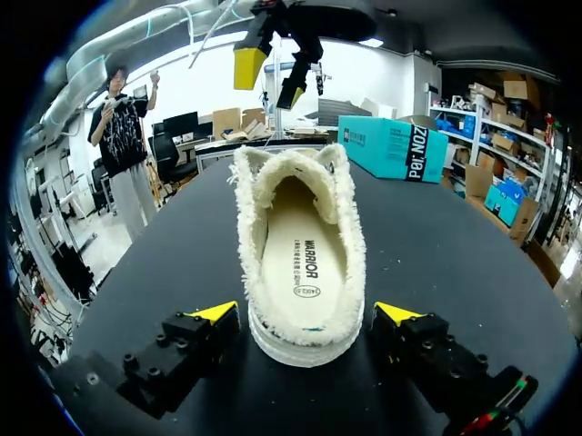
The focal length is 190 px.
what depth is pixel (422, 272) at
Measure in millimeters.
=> About 165 mm.
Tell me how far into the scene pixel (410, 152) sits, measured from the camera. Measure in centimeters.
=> About 37.8 cm.
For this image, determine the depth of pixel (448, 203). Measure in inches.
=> About 12.6 in.
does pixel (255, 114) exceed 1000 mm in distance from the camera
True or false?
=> True.
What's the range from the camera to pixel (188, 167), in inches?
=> About 78.6 in.
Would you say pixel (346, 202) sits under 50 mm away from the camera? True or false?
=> False.
